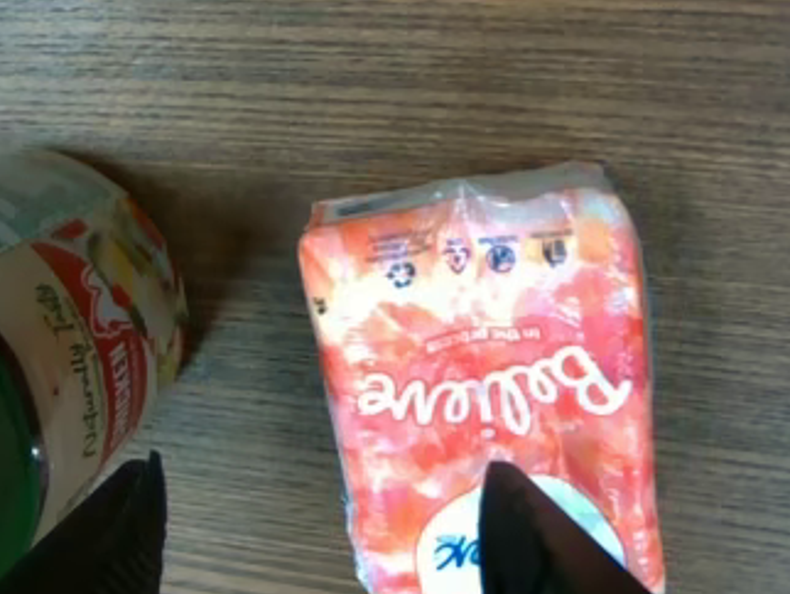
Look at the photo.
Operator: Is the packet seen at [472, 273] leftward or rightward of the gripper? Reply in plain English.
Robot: Right, I think.
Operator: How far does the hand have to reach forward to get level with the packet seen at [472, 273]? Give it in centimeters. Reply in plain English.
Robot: 3.8 centimeters ahead.
